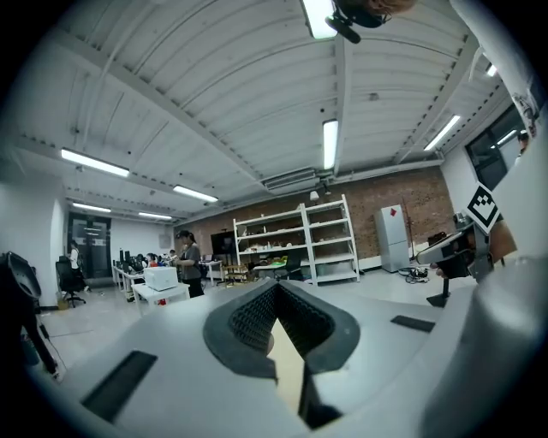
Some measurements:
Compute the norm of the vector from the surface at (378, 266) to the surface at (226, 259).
Somewhere around 4.37 meters.

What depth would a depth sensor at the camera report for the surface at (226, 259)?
I'd say 3.91 meters.

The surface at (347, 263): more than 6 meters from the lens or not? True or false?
False.

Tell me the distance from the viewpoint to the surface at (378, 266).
The camera is 2.64 meters from the surface at (378, 266).

